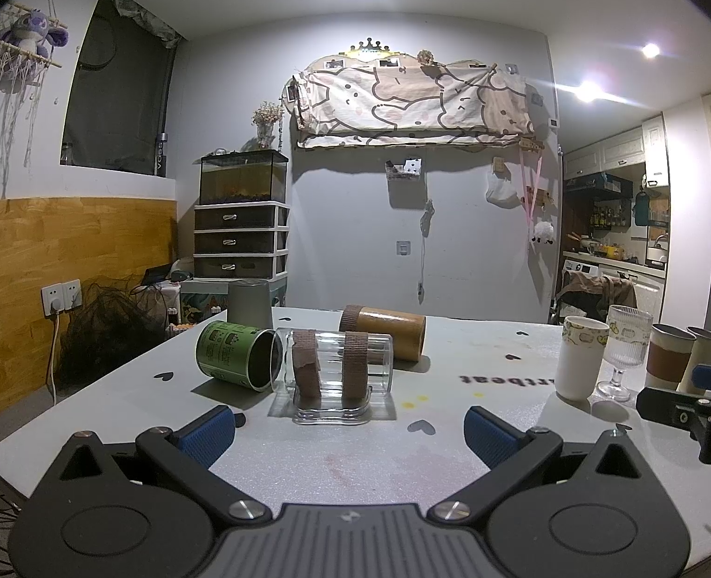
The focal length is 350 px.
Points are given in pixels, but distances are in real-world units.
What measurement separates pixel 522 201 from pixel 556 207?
16.1 centimetres

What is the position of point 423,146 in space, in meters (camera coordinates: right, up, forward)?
(0.265, 0.566, 1.280)

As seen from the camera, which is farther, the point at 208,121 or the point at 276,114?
the point at 208,121

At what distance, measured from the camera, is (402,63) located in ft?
4.01

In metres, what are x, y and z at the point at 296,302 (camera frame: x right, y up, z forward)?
(-0.244, -0.056, 1.442)

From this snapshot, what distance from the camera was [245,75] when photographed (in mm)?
1309

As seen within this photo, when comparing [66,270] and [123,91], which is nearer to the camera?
[66,270]

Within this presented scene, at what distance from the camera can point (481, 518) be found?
56mm

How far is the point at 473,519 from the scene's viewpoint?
5.5 centimetres

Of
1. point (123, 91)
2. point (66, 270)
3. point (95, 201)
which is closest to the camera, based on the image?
point (66, 270)

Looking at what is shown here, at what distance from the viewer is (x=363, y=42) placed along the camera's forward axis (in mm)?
1231

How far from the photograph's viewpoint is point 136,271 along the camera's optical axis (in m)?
1.17

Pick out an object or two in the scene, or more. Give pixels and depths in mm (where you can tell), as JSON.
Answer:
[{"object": "green cup", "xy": [236, 354], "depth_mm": 368}, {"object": "white table", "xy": [374, 463], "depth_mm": 269}, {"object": "clear glass cup", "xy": [333, 364]}, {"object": "brown cylindrical cup", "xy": [384, 331]}, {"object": "grey cup", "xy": [250, 303], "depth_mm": 469}]

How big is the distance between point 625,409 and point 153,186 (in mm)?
1633

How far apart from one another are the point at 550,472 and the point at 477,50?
5.358 feet

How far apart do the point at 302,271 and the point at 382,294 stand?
13.38 inches

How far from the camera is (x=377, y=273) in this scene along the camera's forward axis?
1.40m

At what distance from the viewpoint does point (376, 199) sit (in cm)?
134.9
